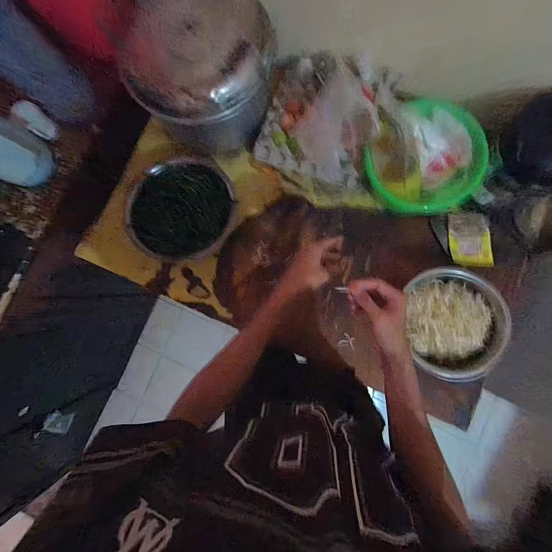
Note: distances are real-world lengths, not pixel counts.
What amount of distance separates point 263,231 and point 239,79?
1.233ft

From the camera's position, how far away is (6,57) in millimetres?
576

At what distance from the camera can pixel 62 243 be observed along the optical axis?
0.840 m

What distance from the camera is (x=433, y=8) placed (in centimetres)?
58.4

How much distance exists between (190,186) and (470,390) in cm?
90.5

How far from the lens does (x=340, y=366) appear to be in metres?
0.674

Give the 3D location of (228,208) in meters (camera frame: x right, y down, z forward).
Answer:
(-0.133, -0.189, 0.732)

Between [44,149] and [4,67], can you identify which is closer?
[4,67]

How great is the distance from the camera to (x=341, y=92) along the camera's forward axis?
0.657 meters

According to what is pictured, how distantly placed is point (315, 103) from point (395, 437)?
0.774 metres

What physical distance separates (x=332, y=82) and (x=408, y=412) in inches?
30.10

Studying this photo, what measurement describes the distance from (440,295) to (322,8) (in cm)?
78.7

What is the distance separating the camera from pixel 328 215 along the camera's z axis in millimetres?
792

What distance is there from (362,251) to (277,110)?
1.564ft

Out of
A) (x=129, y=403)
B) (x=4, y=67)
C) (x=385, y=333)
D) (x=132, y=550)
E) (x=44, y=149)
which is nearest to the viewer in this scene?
(x=132, y=550)

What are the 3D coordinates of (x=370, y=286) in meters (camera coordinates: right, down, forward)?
(0.151, 0.017, 0.414)

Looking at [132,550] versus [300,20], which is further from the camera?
[300,20]

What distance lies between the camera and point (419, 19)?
60.6 centimetres

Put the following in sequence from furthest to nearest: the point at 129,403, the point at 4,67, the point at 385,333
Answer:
1. the point at 129,403
2. the point at 4,67
3. the point at 385,333

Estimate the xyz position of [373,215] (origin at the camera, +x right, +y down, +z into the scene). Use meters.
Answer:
(0.280, -0.174, 0.750)

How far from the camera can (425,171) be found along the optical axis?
2.361 feet

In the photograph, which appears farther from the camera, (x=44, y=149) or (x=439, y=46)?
(x=44, y=149)

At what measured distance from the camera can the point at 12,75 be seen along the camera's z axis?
0.596m
